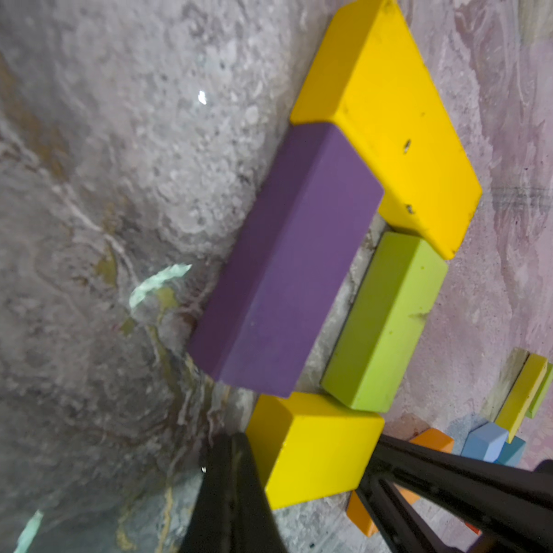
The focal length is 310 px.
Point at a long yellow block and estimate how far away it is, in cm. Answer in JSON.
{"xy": [368, 87], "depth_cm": 7.1}
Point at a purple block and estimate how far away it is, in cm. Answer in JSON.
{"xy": [319, 198], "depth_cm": 7.2}
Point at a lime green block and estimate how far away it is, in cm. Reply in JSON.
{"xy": [405, 275], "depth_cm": 10.6}
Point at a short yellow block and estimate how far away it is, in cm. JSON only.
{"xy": [313, 440], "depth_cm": 9.6}
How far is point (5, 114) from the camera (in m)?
0.049
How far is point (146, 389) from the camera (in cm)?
7.6
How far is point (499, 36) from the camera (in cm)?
13.0
